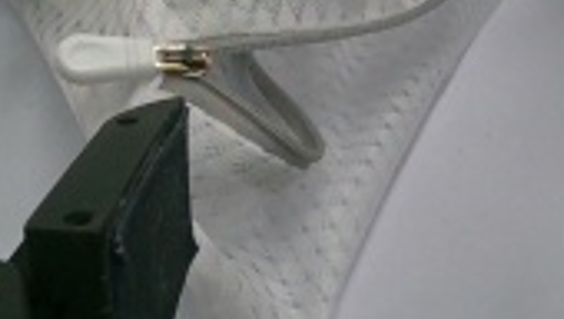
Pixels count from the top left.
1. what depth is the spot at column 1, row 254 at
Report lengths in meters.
0.163 meters
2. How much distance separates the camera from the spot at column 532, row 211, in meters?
0.216 meters
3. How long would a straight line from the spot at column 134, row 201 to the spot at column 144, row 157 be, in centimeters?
1.0 centimeters
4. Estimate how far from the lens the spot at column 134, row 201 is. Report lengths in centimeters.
7.9 centimeters
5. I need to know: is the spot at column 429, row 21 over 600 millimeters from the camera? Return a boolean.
False
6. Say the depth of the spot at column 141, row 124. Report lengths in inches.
3.8 inches
